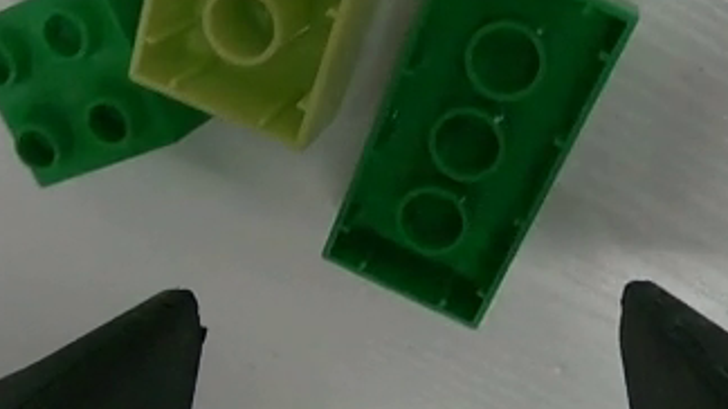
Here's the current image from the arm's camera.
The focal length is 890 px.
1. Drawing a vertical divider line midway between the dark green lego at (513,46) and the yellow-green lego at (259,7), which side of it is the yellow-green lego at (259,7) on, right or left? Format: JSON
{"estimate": "left"}
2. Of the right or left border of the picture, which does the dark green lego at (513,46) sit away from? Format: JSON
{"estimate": "left"}
